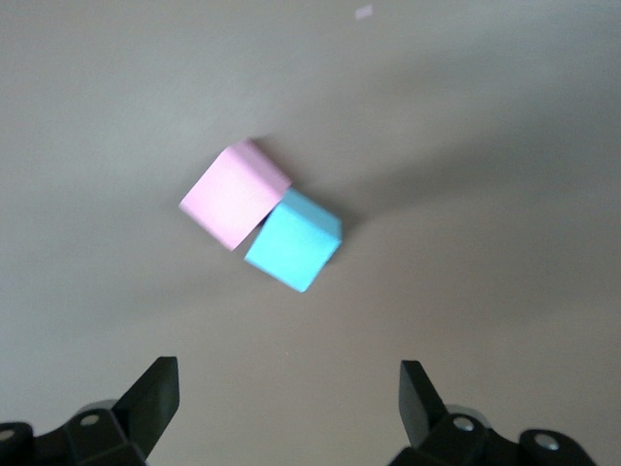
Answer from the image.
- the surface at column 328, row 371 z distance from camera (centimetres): 43.5
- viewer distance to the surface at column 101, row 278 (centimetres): 41.0
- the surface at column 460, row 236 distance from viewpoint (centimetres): 36.8
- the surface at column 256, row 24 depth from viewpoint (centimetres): 31.4
